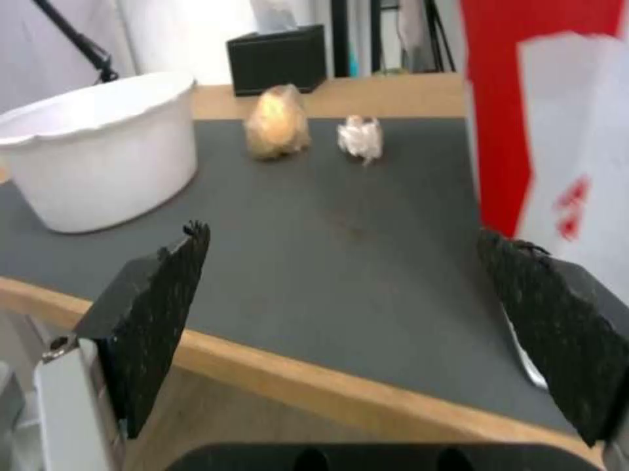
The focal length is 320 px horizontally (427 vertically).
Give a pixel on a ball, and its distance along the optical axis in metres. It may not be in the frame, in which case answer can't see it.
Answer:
(278,124), 0.419 metres
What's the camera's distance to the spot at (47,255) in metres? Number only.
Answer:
0.335
